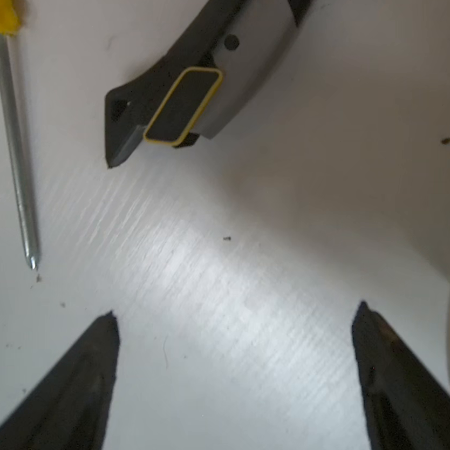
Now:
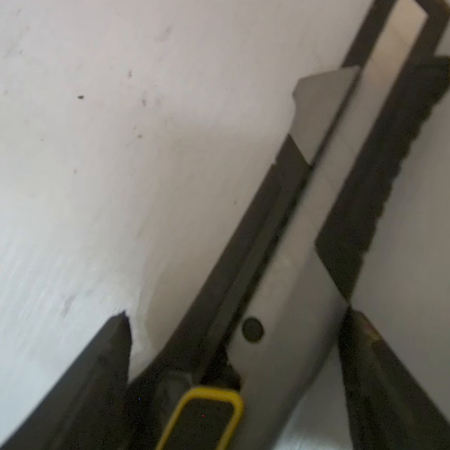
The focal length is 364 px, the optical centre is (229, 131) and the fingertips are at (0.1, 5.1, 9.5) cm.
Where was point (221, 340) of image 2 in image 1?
[209, 47]
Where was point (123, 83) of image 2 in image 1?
out of view
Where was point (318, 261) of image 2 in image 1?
out of view
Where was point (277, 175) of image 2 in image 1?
out of view
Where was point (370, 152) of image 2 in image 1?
out of view
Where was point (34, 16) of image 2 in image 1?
out of view
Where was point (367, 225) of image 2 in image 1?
out of view
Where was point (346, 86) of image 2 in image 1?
out of view
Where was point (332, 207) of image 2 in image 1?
out of view
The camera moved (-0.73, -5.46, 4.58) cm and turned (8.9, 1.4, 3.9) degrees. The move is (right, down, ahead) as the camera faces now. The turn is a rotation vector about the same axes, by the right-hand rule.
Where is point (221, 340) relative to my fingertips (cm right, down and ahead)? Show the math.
Match in image 1: (209, 47)
Lens distortion: small, but non-square pixels can throw off triangulation
Depth ~ 8.6 cm
Right of the camera ~ -0.2 cm
Down from the camera ~ 4.6 cm
From the fingertips = (right, down, depth) - fingertips = (-0.2, 4.6, 8.6) - (0.1, 5.1, 9.5) = (-0.3, -0.5, -0.9) cm
Would closing now pinch that exact spot? yes
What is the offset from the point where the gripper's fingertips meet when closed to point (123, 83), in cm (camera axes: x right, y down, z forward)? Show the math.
Match in image 1: out of view, so can't triangulate
Depth ~ 11.0 cm
Right of the camera = (x - centre x) * depth / focal length = (123 - 229) * 11.0 / 364 = -3.2 cm
Down from the camera = (y - centre y) * depth / focal length = (83 - 131) * 11.0 / 364 = -1.5 cm
From the fingertips = (right, down, depth) - fingertips = (-3.2, -1.5, 11.0) - (0.1, 5.1, 9.5) = (-3.3, -6.6, 1.5) cm
Would closing now pinch that exact spot? no
